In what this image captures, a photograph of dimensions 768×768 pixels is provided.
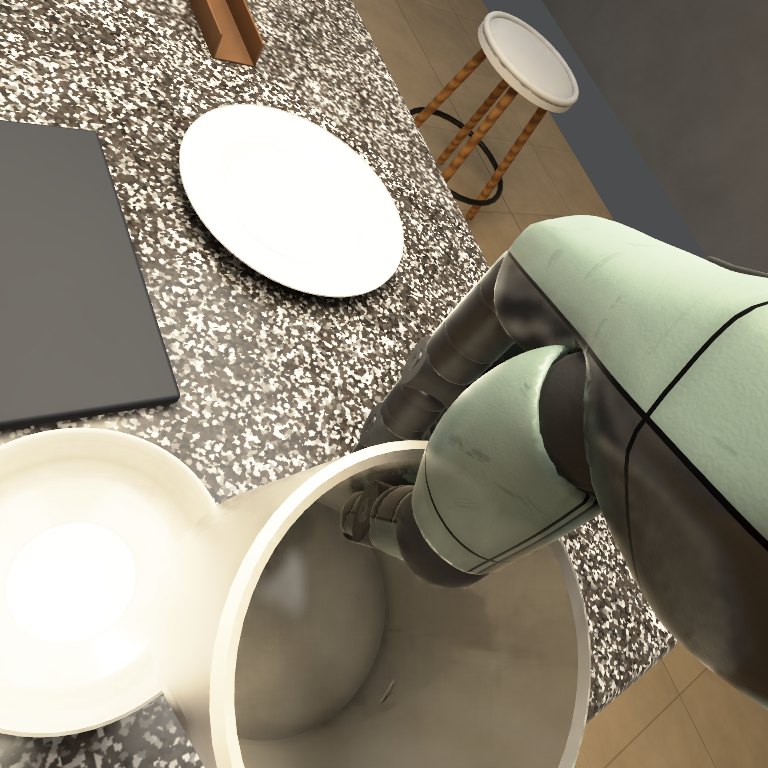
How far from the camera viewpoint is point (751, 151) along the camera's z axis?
11.688 feet

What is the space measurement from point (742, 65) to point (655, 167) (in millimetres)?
711

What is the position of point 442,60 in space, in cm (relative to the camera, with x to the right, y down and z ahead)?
(31.3, -173.3, 317.9)

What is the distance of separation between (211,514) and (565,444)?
12.3 centimetres

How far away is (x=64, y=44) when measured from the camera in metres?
0.597

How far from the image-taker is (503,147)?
3.083 m

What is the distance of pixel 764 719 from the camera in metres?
2.112

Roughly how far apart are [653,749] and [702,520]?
219.7 cm

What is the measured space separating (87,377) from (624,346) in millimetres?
443

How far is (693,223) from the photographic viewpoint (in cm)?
387.4

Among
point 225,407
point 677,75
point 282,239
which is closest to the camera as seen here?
point 225,407

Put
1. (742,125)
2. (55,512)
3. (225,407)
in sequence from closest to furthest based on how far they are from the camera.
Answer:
1. (55,512)
2. (225,407)
3. (742,125)

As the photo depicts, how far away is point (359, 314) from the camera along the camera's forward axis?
2.089 feet

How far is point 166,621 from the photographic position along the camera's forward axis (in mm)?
148

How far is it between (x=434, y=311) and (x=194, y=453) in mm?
342

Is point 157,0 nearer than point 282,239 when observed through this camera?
No

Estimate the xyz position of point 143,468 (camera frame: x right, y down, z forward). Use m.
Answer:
(-0.168, 0.059, 0.413)

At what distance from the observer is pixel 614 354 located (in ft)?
0.257

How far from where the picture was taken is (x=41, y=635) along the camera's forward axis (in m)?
0.363

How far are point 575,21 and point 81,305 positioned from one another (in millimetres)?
4908

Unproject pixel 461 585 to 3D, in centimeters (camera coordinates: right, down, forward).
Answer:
(1.6, 4.1, 12.0)

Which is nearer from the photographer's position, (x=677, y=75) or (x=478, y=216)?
(x=478, y=216)

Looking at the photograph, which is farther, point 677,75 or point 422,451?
point 677,75
